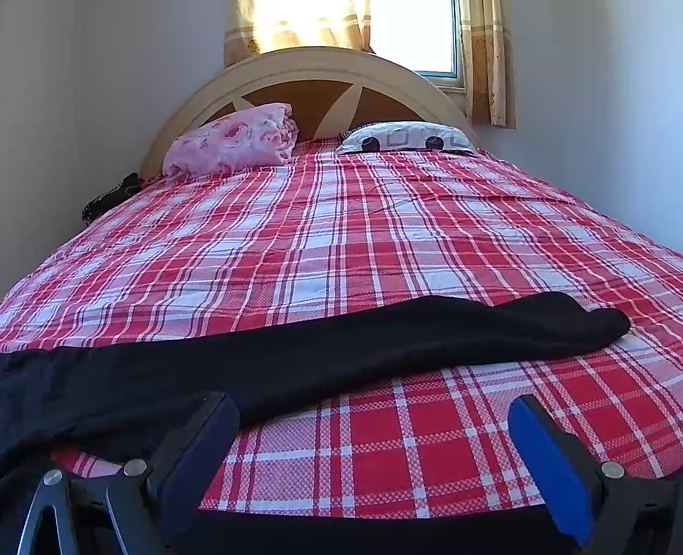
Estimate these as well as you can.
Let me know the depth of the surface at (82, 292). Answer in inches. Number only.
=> 18.3
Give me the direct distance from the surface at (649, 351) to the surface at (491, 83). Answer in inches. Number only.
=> 68.0
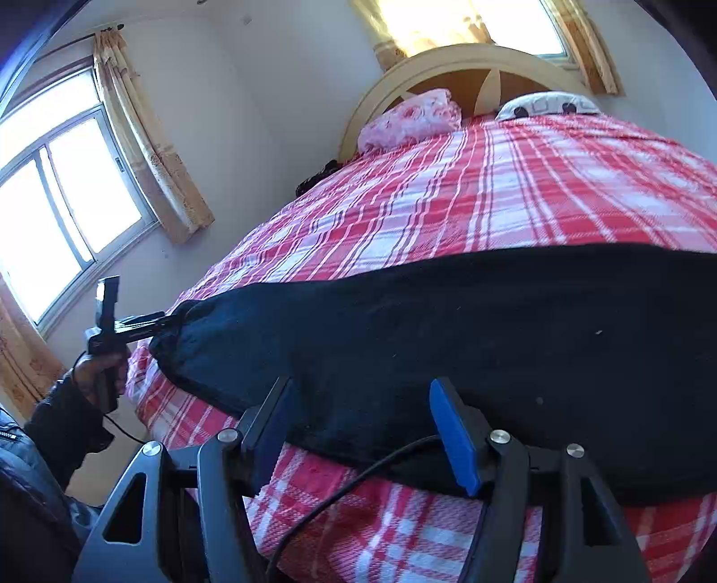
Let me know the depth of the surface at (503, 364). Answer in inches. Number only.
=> 4.7
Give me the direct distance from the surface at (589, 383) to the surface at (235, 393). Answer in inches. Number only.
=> 9.4
